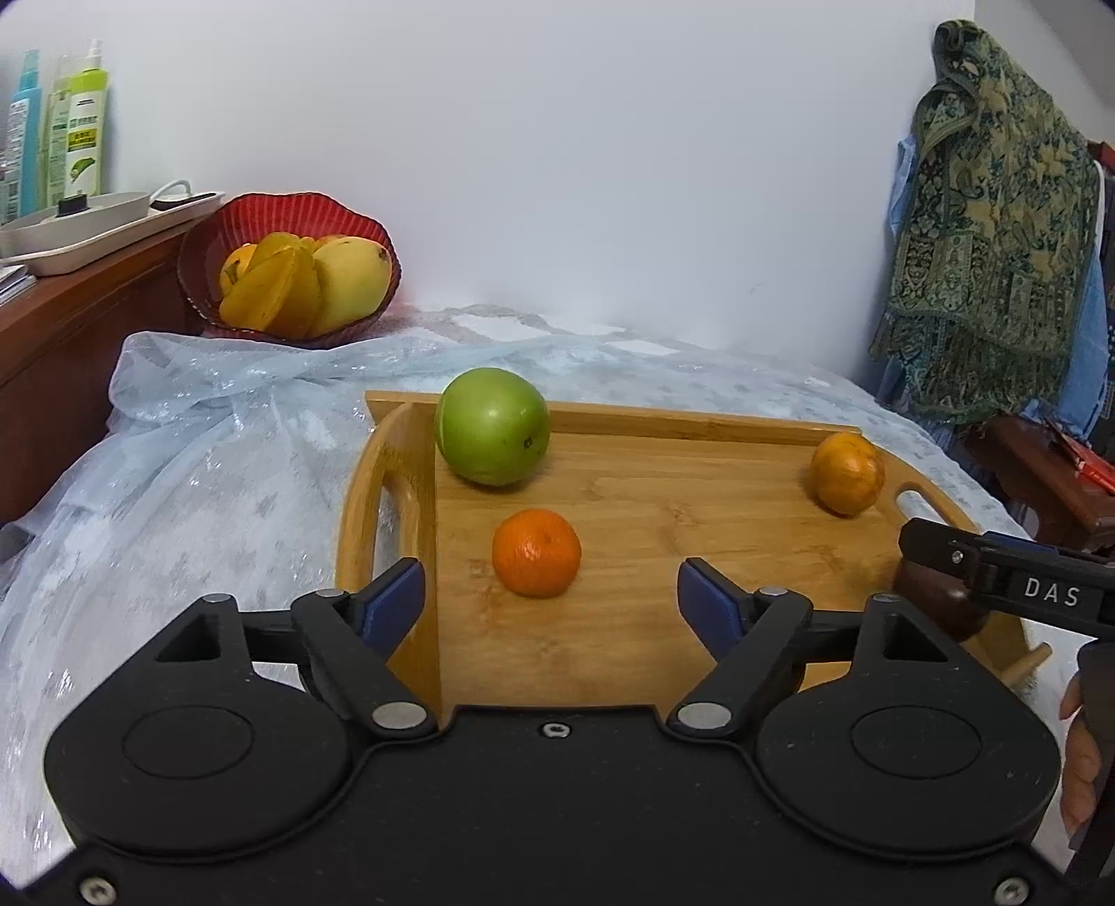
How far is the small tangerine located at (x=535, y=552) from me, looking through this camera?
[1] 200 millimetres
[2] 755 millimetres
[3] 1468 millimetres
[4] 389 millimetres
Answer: [1]
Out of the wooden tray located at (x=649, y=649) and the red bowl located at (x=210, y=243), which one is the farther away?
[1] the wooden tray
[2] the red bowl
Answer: [2]
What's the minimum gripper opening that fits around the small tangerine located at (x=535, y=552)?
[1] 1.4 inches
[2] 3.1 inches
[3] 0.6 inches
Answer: [1]
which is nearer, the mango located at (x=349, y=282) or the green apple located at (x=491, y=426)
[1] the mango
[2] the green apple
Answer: [2]
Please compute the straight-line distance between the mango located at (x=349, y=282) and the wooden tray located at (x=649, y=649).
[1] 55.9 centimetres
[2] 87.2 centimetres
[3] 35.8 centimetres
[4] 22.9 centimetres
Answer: [3]
